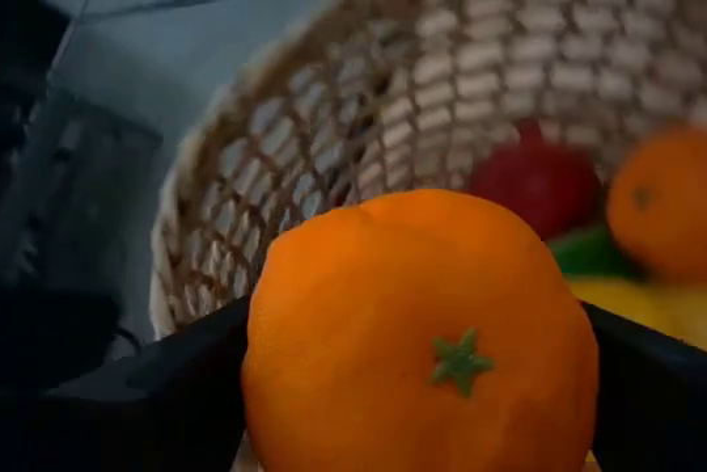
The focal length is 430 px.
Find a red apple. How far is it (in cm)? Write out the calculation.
Location: (538, 184)
Endpoints: (493, 151), (595, 215)
Apparent size = √((595 - 493)² + (215 - 151)²) = 120 px
Actual size ≈ 7.2 cm
Distance from the camera = focal length · actual size / apparent size = 430 · 7.2 / 120 = 25.8 cm
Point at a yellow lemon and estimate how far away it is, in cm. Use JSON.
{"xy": [688, 315], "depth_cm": 19.5}
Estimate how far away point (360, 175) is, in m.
0.313
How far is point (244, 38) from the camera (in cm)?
219.7
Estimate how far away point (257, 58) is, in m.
0.163
